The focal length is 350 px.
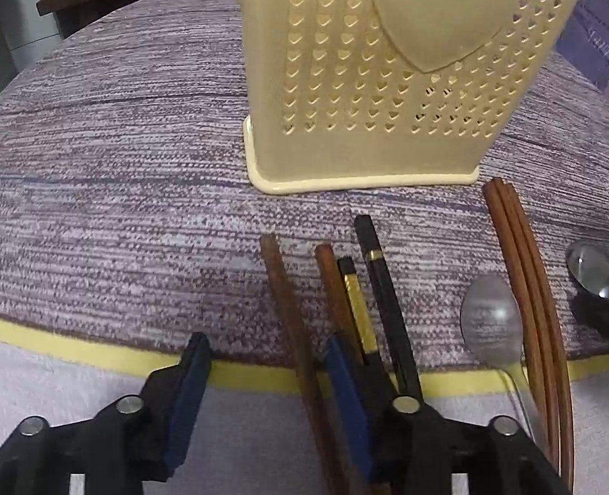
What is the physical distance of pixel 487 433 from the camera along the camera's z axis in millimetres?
65

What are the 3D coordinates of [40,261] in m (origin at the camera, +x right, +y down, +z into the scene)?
(-0.128, 0.006, 0.131)

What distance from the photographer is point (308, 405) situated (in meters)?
0.115

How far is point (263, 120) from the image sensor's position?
0.127 meters

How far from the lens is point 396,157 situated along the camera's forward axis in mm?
157

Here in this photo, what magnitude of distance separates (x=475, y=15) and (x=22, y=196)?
23.8 cm

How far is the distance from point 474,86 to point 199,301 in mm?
146

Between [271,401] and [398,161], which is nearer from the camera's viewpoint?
[271,401]

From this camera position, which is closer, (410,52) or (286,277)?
(410,52)

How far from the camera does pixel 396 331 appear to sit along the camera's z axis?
0.424ft

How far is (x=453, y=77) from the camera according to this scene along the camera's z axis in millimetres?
118

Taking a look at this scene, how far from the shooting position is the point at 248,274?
0.459 feet

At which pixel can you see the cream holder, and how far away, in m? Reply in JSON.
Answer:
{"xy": [387, 62], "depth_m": 0.108}

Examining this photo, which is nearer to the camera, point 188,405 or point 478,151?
point 188,405

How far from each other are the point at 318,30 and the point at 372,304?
0.342 feet

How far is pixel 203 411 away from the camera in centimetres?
11.0

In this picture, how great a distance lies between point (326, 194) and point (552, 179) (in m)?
0.172

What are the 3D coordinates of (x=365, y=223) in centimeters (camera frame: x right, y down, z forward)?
(2.7, -1.0, 15.1)
